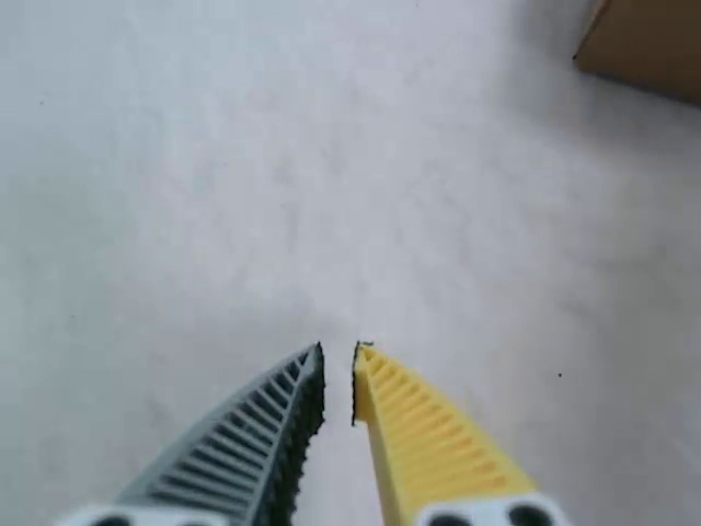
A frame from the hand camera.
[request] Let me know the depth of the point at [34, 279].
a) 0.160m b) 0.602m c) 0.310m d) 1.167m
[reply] a
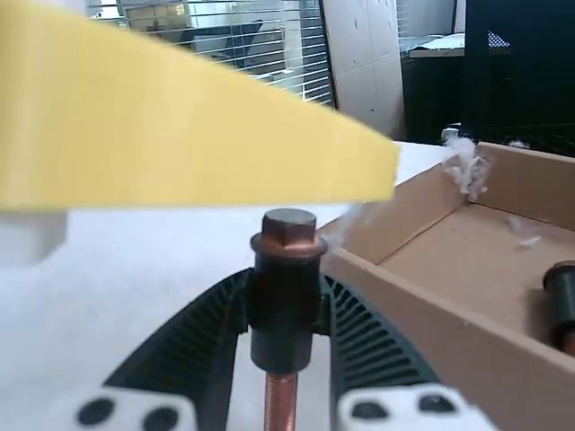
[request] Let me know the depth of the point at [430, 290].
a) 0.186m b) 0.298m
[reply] a
